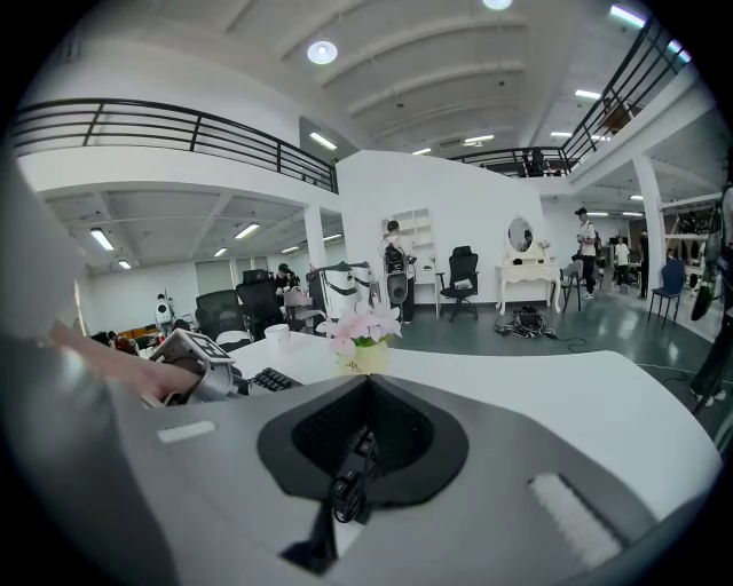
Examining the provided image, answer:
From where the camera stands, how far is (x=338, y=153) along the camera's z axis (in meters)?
4.618

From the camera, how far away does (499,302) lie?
98.20 inches

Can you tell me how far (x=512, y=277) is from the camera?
6.850 ft

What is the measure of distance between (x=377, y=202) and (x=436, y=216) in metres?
1.176

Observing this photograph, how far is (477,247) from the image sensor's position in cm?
255.1

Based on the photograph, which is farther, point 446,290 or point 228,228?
point 228,228

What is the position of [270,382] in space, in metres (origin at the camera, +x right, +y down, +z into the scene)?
(-0.207, 0.194, 0.309)

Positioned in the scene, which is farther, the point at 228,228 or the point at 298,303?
the point at 228,228

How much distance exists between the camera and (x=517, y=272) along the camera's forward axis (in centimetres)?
204.9

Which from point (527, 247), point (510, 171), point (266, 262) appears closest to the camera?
point (527, 247)

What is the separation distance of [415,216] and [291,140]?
2882 mm

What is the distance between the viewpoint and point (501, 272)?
2217 millimetres

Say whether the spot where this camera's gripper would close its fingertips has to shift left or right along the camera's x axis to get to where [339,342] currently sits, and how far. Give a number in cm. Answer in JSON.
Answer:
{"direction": "left", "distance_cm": 4.8}

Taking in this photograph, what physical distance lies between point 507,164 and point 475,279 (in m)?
3.214

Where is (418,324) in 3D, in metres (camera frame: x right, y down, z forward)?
(0.741, 0.509, 2.514)

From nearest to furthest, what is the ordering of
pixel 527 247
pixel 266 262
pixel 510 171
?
pixel 527 247 → pixel 510 171 → pixel 266 262

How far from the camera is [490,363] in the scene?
0.338 metres

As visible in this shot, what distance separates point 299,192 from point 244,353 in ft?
9.726

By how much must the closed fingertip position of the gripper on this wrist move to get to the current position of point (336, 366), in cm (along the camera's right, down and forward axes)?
(-8.2, 15.2, 33.1)

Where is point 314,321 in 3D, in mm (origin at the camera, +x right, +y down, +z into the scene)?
(-874, 485, 2657)

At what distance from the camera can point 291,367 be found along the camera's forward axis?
0.441m

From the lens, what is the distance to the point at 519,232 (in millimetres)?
2198

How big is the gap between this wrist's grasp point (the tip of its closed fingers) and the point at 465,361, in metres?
0.381

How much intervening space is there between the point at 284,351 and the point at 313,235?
2843 mm

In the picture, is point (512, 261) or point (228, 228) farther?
point (228, 228)

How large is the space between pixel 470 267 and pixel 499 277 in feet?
1.847

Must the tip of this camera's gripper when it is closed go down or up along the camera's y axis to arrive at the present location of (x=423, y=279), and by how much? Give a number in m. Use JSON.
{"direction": "up", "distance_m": 0.233}
